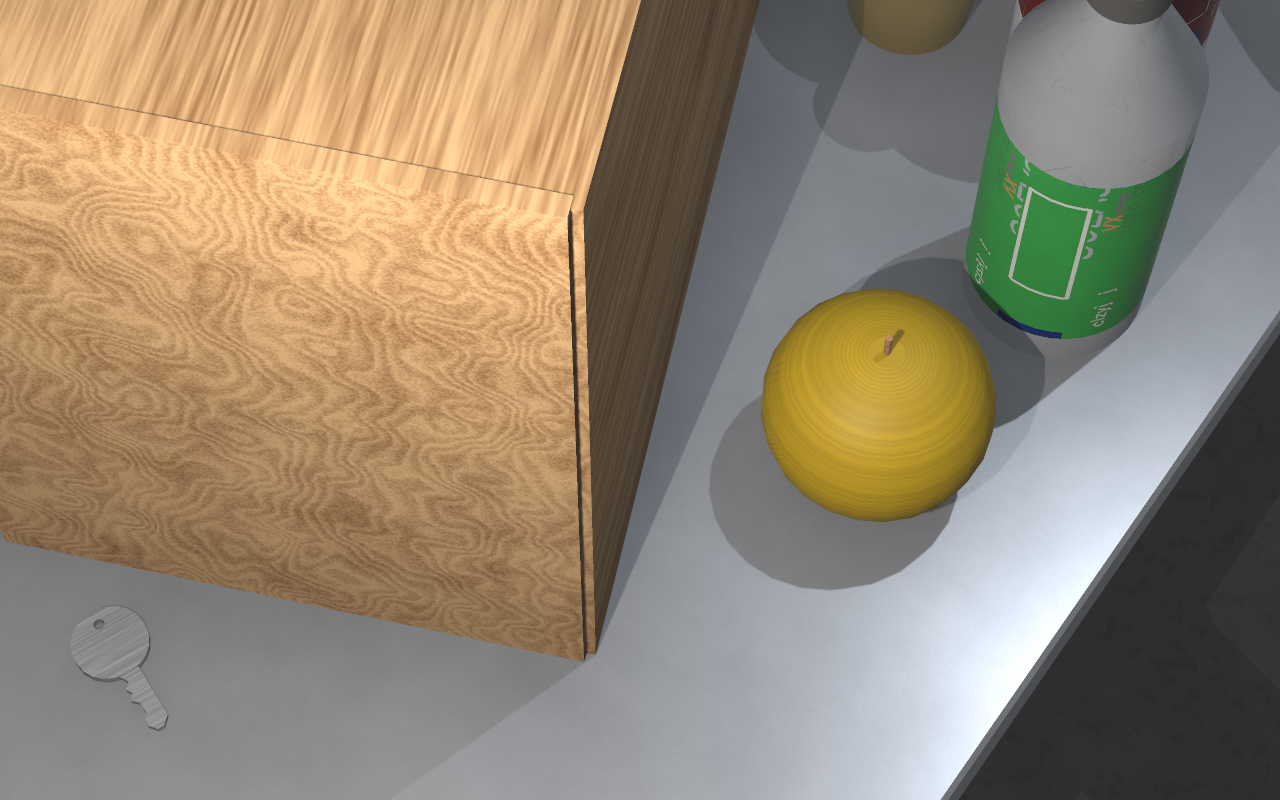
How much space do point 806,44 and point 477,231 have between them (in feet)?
1.32

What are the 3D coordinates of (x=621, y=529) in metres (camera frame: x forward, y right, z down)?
(1.018, -0.007, 0.046)

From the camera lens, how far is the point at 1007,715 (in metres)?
1.01

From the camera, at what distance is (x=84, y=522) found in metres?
1.00

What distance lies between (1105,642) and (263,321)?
0.97m

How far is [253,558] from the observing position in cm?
99.9

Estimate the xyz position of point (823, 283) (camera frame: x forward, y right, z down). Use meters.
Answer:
(1.088, 0.070, -0.045)

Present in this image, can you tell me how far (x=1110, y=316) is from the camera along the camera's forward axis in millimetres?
1053

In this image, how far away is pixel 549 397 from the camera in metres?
0.84

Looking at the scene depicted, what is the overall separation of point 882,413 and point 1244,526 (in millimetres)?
826

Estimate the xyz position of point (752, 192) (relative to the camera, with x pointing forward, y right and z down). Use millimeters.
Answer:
(1108, 44, -81)

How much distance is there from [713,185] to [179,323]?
1.025 ft

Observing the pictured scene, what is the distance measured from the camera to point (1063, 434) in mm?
1058

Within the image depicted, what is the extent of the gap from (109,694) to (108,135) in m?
0.30

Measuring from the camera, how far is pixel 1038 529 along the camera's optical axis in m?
1.04

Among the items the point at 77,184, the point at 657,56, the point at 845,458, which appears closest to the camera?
the point at 77,184

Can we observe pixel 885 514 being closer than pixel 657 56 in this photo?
No

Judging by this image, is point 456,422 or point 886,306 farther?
point 886,306

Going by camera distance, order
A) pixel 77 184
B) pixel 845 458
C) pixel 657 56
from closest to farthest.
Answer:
pixel 77 184
pixel 657 56
pixel 845 458

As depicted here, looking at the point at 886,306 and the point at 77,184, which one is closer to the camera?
the point at 77,184

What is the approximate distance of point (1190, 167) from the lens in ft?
3.65

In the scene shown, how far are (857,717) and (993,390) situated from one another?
0.12m

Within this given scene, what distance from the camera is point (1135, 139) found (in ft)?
3.11
